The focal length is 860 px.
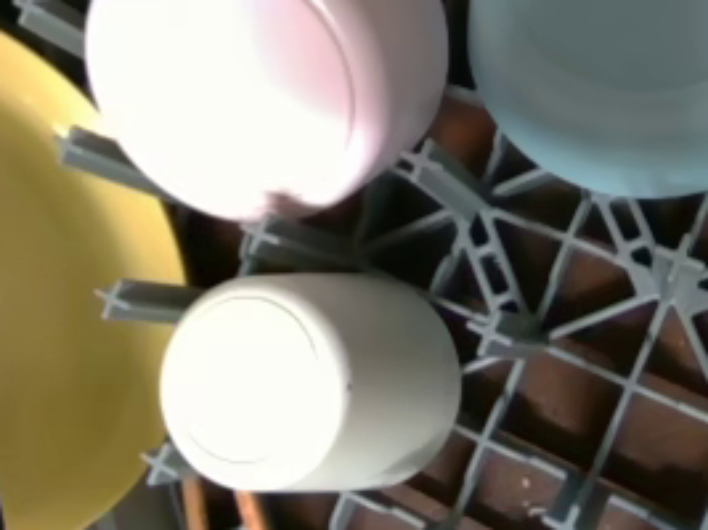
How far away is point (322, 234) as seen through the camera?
28.6 centimetres

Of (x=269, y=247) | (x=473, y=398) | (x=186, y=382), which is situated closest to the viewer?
(x=186, y=382)

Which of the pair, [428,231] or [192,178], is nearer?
[192,178]

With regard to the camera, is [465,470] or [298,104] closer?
[298,104]

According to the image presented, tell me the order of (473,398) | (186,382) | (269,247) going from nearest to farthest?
(186,382) → (269,247) → (473,398)

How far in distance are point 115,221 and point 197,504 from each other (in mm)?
110

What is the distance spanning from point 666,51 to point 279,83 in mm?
109

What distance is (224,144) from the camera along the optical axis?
266mm

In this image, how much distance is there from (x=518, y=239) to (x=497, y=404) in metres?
0.059

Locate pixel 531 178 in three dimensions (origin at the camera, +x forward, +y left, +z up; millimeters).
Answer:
(305, -64, 31)

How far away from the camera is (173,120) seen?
0.879ft

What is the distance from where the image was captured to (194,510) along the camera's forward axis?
32.4 cm

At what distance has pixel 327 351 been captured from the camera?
22.9cm

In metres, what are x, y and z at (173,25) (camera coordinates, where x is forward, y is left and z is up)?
(0.253, 0.052, 0.071)

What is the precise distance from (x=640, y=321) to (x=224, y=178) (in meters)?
0.149

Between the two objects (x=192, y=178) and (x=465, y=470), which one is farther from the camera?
(x=465, y=470)

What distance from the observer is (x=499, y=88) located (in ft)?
0.816

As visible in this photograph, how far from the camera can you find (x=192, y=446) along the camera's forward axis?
237mm

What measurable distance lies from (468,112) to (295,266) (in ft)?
0.320

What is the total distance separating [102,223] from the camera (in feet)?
1.082

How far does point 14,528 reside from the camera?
0.826 feet

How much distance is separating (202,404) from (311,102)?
0.091 metres

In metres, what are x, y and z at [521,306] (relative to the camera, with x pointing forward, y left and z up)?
(0.302, -0.059, -0.014)
